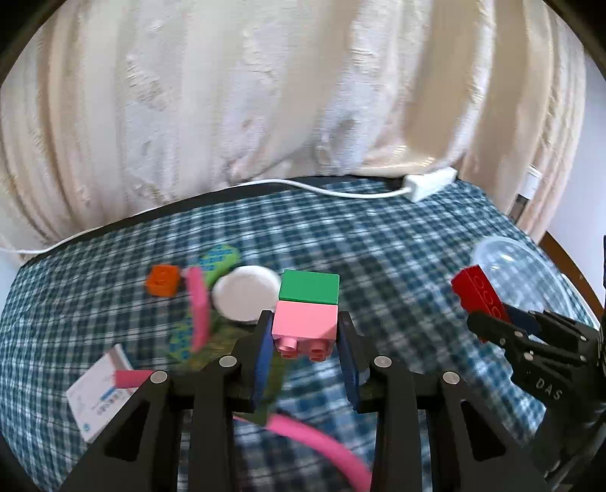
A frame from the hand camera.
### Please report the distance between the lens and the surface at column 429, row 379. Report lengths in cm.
6.7 centimetres, roughly.

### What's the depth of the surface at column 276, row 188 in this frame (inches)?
About 15.6 inches from the camera.

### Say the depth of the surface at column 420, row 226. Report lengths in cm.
The camera is 33.3 centimetres from the surface at column 420, row 226.

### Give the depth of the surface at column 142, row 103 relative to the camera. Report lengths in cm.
Roughly 21.8 centimetres from the viewpoint.

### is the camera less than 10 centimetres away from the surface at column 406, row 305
nope

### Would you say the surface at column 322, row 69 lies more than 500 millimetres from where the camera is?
nope

